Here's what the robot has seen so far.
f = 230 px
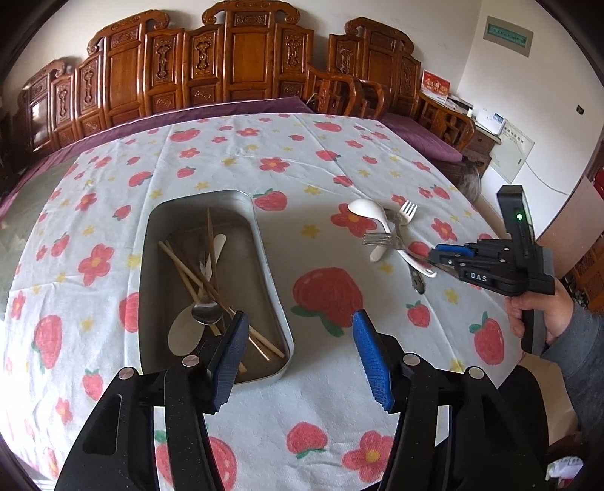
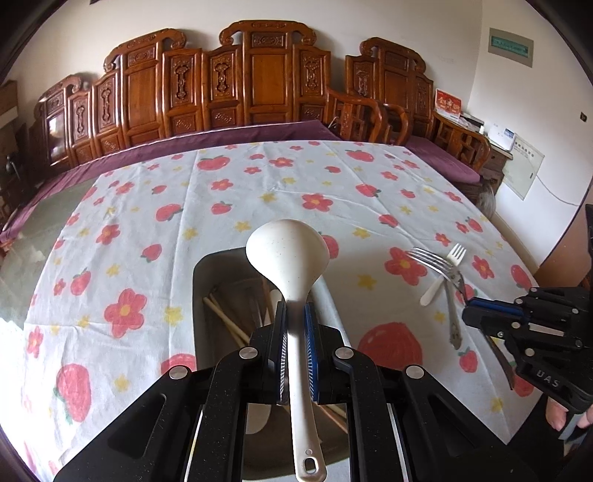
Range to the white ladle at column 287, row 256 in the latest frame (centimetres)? 13 centimetres.
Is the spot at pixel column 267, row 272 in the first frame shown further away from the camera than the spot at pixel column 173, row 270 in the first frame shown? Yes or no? No.
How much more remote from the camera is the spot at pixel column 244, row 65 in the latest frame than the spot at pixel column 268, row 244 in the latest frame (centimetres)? 73 centimetres.
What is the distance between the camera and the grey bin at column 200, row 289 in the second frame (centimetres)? 21 centimetres.
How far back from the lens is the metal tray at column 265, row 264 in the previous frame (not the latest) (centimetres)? 21 centimetres.
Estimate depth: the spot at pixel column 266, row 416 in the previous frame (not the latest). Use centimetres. 17 centimetres.
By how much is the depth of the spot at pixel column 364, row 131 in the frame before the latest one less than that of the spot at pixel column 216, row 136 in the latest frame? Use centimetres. 33 centimetres.
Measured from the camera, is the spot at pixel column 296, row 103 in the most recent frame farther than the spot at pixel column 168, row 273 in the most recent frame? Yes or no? Yes.
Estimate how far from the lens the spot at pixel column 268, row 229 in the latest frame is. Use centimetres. 14 centimetres.
